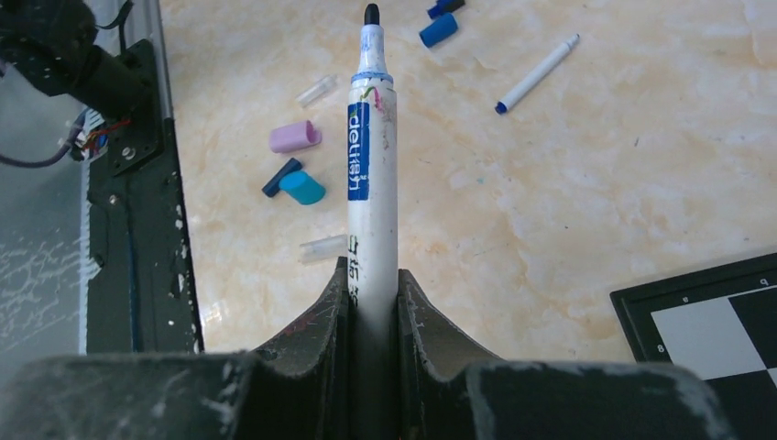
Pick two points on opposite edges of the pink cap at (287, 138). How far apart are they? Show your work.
True size ≈ 4.5 cm
Edges: (269, 143), (318, 130)
Size in the image = √((318 - 269)² + (143 - 130)²) = 51 px
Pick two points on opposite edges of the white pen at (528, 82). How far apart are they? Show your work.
True size ≈ 8.7 cm
Edges: (497, 112), (578, 35)
Size in the image = √((578 - 497)² + (112 - 35)²) = 112 px
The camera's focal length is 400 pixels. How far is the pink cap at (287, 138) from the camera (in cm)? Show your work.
Depth = focal length × true size / size in the image = 400 × 4.5 / 51 = 35.3 cm
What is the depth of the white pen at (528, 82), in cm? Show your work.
Depth = focal length × true size / size in the image = 400 × 8.7 / 112 = 31.1 cm
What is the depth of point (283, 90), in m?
0.399
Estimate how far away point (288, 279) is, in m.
0.319
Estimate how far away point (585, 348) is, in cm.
23.2
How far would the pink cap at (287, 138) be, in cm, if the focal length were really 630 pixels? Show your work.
Depth = focal length × true size / size in the image = 630 × 4.5 / 51 = 55.6 cm
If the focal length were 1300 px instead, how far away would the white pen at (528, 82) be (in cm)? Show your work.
Depth = focal length × true size / size in the image = 1300 × 8.7 / 112 = 101.0 cm
